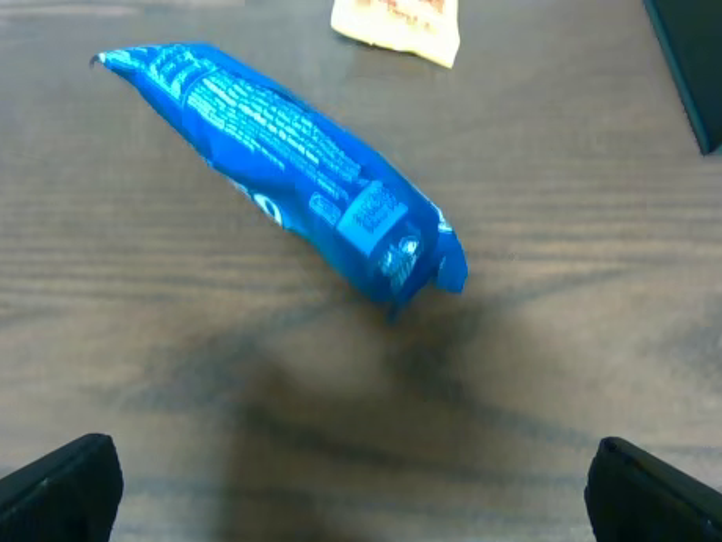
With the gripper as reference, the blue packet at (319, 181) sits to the left.
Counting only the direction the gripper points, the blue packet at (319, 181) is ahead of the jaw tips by 117mm.
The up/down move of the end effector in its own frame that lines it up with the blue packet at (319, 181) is 23mm up.
